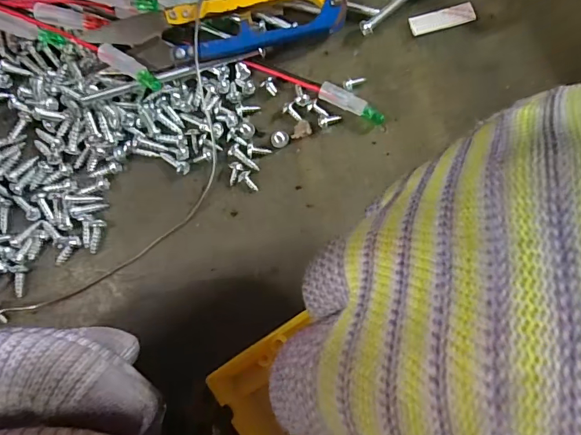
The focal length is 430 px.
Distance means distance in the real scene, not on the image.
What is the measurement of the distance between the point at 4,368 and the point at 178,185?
0.091 meters

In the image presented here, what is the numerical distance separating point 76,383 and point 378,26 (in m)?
0.156

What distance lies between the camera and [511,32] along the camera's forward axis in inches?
6.44

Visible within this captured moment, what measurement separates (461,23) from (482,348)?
0.123m

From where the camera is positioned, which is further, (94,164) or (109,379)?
(94,164)

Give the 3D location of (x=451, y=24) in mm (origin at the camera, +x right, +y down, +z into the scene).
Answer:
(63, -75, 163)

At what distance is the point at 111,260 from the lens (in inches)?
7.07

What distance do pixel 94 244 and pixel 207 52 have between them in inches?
3.49

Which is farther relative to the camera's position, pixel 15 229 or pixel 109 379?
pixel 15 229

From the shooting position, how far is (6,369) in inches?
4.01

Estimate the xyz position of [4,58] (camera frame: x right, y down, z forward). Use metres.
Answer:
(-0.115, -0.064, 0.179)

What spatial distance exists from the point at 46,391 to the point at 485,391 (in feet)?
0.347

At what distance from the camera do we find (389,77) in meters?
0.167

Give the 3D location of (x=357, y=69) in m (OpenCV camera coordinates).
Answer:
(0.027, -0.059, 0.170)

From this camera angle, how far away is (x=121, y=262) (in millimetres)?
179

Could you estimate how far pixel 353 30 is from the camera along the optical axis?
0.170m

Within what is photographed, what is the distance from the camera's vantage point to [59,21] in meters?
0.172

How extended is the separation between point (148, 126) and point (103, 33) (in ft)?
0.124

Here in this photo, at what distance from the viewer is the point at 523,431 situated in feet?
0.344

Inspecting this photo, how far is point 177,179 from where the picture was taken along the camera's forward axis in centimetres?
17.8
